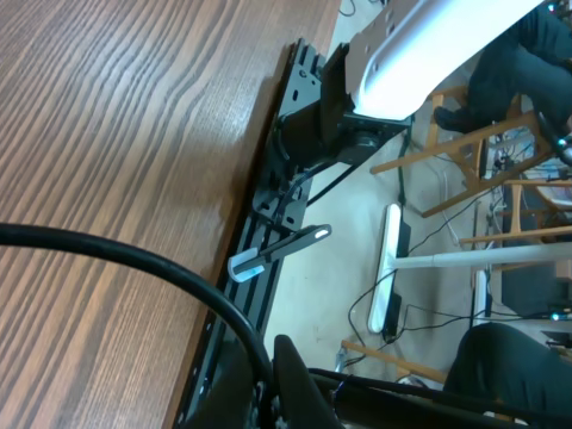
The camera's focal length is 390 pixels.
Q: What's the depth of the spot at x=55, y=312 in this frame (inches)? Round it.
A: 11 in
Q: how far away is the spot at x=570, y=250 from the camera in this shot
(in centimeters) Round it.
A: 137 cm
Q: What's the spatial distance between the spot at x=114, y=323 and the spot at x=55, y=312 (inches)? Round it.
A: 2 in
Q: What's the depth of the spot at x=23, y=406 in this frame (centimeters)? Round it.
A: 26 cm
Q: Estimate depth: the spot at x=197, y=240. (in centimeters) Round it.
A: 37 cm
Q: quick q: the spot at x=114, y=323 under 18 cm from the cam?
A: no
